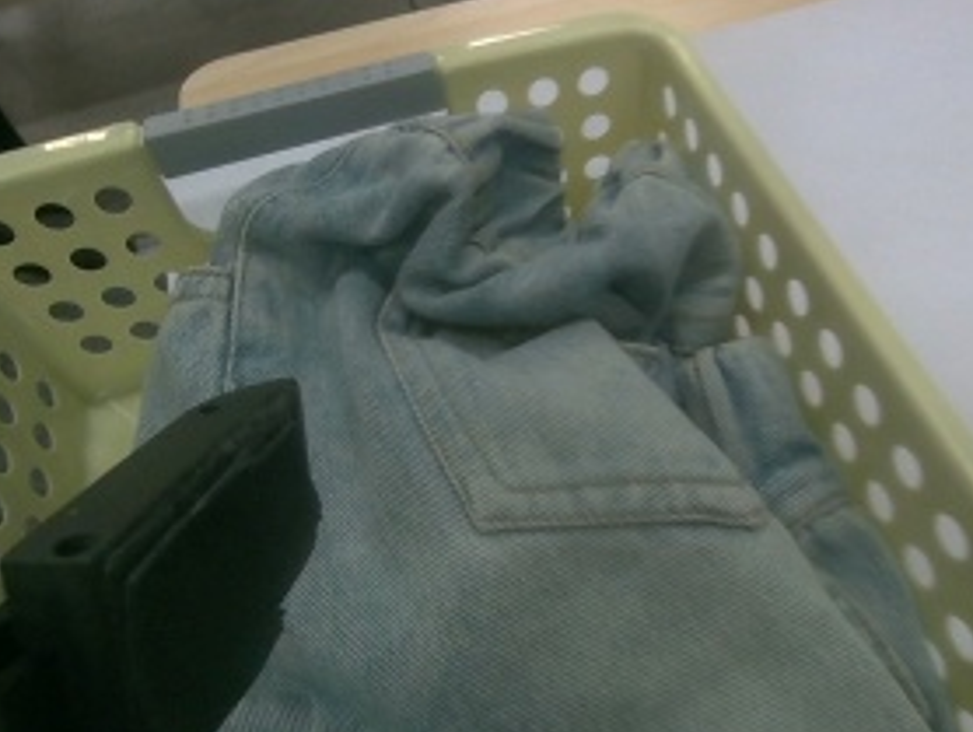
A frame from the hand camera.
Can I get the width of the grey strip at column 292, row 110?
My estimate is 1.6 centimetres.
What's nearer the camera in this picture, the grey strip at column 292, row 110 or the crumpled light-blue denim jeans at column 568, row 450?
The crumpled light-blue denim jeans sits closer.
